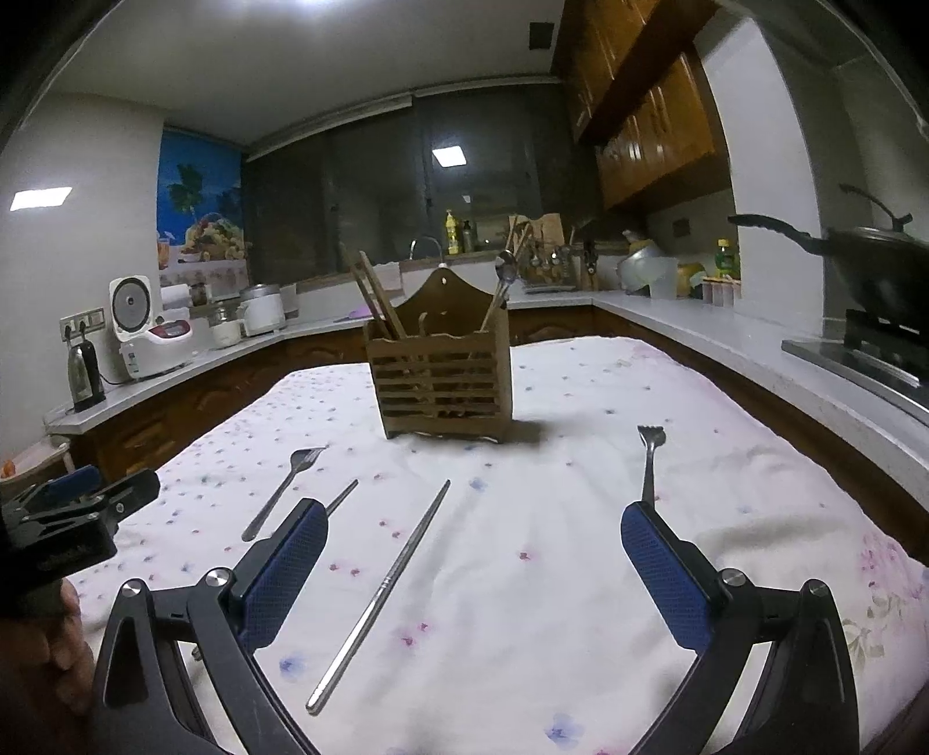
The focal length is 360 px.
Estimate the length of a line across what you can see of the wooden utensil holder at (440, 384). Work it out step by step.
True span ~ 18.6 cm
Opposite edges: (432, 274), (443, 434)
Span in the image = sqrt((443 - 432)**2 + (434 - 274)**2) = 160 px
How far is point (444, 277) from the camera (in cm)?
39.8
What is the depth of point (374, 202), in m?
1.970
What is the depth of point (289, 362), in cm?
157.7
